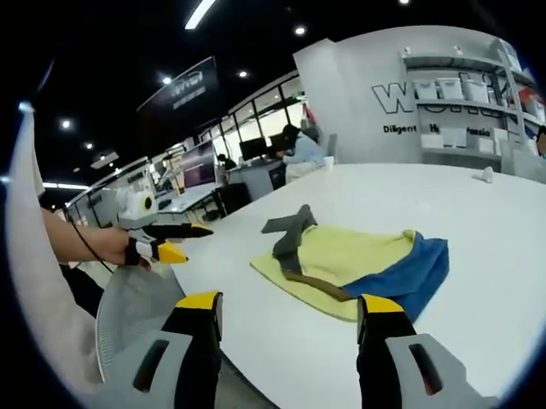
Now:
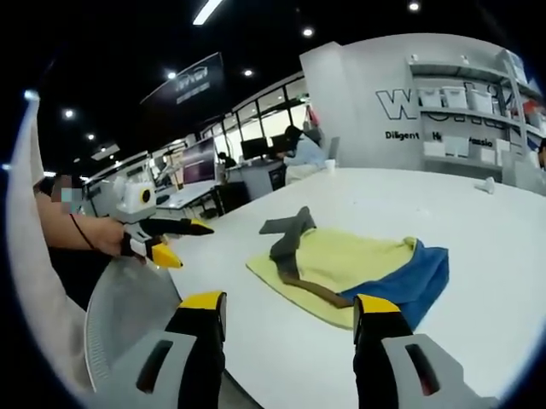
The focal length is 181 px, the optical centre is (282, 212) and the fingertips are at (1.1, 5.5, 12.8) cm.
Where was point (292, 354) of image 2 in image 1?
[297, 348]
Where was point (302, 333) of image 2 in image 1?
[306, 327]
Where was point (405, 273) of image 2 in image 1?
[405, 266]
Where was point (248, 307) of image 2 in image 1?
[253, 304]
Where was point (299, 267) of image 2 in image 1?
[302, 263]
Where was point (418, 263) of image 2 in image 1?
[418, 255]
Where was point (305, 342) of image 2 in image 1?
[310, 335]
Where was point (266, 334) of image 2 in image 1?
[271, 329]
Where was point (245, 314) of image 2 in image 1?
[250, 311]
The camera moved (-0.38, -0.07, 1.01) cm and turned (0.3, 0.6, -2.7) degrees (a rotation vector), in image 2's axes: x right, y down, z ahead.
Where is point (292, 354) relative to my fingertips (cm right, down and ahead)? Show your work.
In image 1: (297, 348)
Lens distortion: too large to triangulate
Depth ~ 18.9 cm
Right of the camera ~ 1.3 cm
Down from the camera ~ 19.2 cm
From the fingertips = (right, down, depth) - fingertips = (1.3, 19.2, 18.9) - (1.1, 5.5, 12.8) = (0.2, 13.7, 6.1) cm
Between the fingers? no
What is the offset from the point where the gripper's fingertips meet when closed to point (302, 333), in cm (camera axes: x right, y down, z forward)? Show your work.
In image 1: (306, 327)
Lens distortion: too large to triangulate
Depth ~ 22.0 cm
Right of the camera ~ 2.9 cm
Down from the camera ~ 17.6 cm
From the fingertips = (right, down, depth) - fingertips = (2.9, 17.6, 22.0) - (1.1, 5.5, 12.8) = (1.8, 12.1, 9.2) cm
Between the fingers? no
